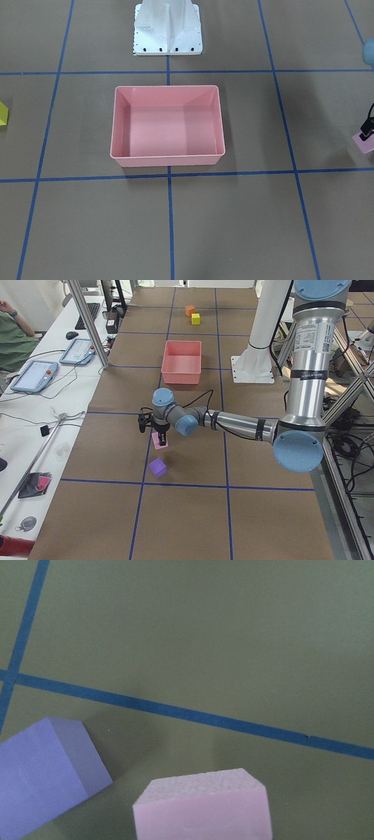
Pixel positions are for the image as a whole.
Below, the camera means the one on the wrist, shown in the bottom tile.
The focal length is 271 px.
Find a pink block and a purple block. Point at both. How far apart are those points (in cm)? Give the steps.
Pink block: pixel (202, 808), depth ≈ 11.5 cm
Purple block: pixel (45, 778), depth ≈ 15.3 cm
Difference across the image ≈ 8.7 cm
Depth difference = 15.3 − 11.5 = 3.8 cm
Straight-line distance = √(difference across the image² + depth difference²) = √(8.7² + 3.8²) = 9.5 cm
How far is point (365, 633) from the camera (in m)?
0.228
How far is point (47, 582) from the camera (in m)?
0.229
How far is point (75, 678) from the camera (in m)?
0.222
